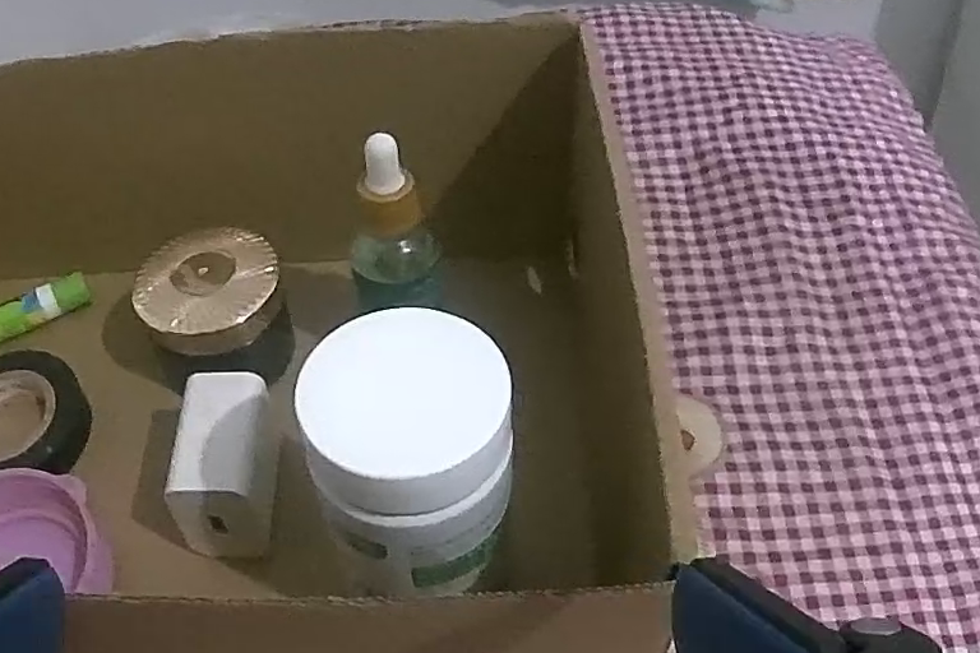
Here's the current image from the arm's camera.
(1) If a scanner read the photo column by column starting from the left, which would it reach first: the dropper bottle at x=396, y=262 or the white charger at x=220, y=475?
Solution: the white charger
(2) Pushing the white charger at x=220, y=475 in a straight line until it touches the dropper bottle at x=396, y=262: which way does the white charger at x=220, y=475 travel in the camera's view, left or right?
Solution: right
